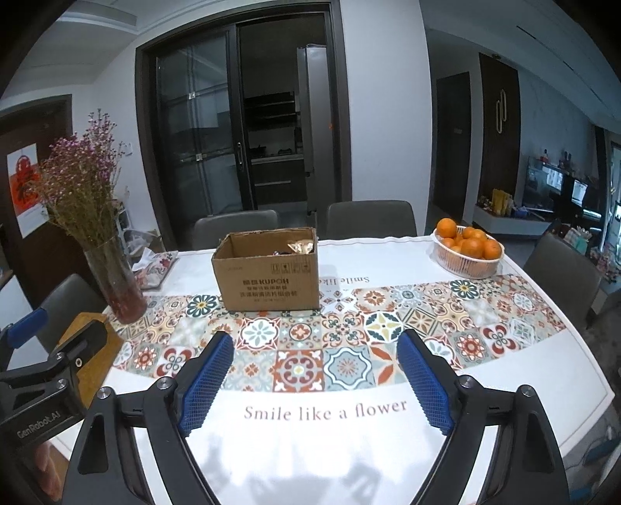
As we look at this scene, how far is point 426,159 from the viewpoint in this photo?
1441 mm

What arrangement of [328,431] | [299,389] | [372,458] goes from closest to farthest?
[372,458] → [328,431] → [299,389]

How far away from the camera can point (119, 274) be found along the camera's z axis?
1.603 feet

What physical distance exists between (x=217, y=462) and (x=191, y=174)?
1.868 metres

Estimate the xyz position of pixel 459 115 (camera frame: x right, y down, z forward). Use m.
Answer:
(1.866, -1.952, 2.177)

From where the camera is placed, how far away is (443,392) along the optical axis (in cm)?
6.9

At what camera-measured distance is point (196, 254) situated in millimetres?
856

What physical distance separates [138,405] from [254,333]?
464 mm

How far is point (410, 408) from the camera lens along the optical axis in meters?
0.329

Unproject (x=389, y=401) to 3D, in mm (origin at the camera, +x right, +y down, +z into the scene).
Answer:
(129, 227, 348)

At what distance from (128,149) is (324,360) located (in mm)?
2062

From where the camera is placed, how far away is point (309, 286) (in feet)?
1.712

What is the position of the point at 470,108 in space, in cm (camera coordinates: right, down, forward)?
(190.5, -192.9, 194.8)

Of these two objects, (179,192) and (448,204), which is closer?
(179,192)

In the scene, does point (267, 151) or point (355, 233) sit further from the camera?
point (267, 151)

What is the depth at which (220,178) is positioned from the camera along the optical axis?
162.8 centimetres

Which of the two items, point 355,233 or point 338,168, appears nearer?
point 355,233

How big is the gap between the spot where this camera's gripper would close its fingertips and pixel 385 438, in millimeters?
302

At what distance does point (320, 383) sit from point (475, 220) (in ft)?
9.447

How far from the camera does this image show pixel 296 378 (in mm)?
406

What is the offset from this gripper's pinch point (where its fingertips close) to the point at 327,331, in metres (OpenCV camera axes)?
(0.028, 0.102, 0.373)

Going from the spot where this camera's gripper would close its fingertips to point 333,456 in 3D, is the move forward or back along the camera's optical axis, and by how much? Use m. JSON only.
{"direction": "forward", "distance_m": 0.146}

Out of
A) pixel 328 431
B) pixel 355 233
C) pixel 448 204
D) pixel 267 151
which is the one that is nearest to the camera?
pixel 328 431

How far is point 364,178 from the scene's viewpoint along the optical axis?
153.3 centimetres

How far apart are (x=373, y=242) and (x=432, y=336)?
1.507ft

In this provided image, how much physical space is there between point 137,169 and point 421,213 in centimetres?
227.2

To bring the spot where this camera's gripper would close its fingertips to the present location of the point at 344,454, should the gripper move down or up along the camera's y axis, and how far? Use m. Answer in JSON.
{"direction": "down", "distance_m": 0.244}
